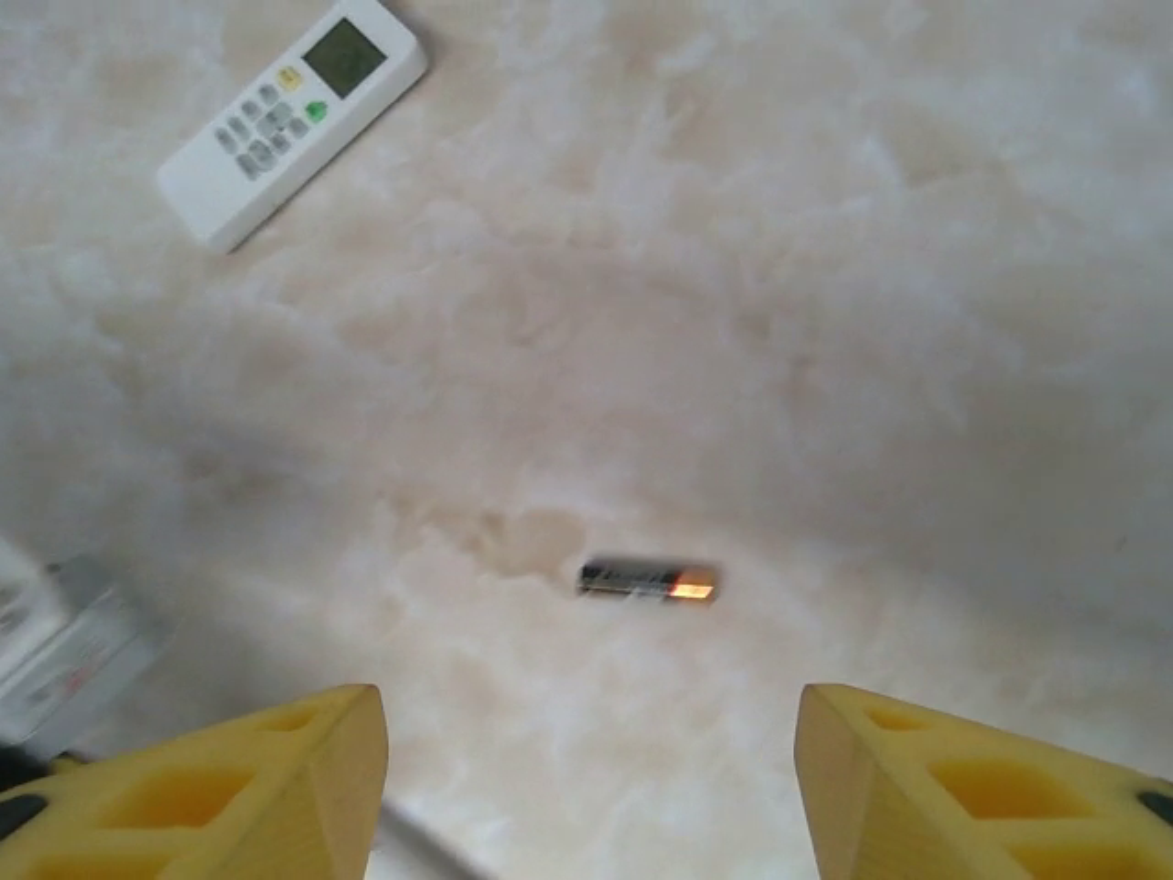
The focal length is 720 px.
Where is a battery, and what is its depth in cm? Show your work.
Pixel: (686, 582)
Edge pixels: (580, 575), (717, 583)
Size in pixels = sqrt((717 - 580)^2 + (583 - 575)^2) = 137 px
Physical size: about 4.5 cm
Depth = focal length * physical size / size in pixels = 720 * 4.5 / 137 = 23.6 cm
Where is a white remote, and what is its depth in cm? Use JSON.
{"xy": [356, 59], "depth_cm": 31.1}
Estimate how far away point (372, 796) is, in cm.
9.0
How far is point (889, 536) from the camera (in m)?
0.23
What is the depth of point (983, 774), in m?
0.07
